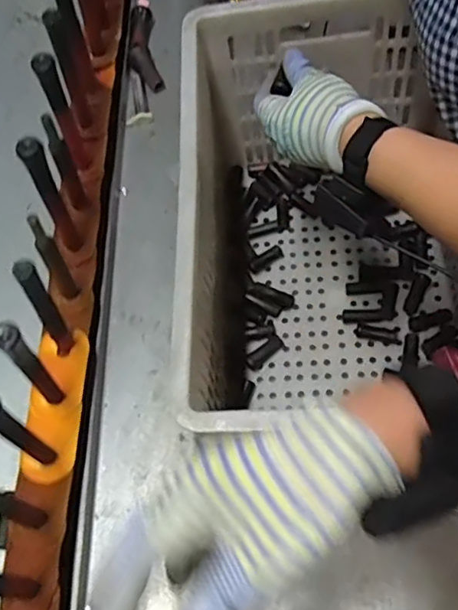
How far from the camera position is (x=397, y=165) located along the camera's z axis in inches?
18.13

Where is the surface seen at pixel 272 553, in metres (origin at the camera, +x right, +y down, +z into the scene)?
(0.020, 0.117, 0.283)

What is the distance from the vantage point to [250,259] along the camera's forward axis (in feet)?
2.602

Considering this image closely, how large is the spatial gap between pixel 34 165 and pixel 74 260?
12.2cm

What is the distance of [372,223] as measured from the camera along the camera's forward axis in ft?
1.644

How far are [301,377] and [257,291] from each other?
0.407ft

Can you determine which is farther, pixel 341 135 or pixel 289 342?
pixel 289 342

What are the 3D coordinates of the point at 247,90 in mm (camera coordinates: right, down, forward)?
(23, -262, 752)

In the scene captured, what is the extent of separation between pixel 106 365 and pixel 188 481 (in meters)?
0.296

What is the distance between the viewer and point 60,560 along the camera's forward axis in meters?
0.485

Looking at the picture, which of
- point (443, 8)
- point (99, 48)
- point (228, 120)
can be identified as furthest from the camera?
point (228, 120)

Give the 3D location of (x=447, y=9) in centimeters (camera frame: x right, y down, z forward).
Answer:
(15.2, -20.5, 43.1)

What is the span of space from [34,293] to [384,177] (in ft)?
0.935

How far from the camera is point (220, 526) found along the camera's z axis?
0.290 metres

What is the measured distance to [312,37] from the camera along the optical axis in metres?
0.682

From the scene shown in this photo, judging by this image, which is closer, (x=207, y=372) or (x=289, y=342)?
(x=207, y=372)

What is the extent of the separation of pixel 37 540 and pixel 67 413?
0.107 meters

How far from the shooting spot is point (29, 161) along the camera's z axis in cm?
48.6

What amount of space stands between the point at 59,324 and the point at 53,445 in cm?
10.5

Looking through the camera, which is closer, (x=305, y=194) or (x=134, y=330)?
(x=134, y=330)

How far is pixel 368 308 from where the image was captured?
0.746m

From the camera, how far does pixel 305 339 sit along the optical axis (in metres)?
0.744

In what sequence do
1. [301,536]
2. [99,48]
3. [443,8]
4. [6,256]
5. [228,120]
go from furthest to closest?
1. [228,120]
2. [99,48]
3. [6,256]
4. [443,8]
5. [301,536]
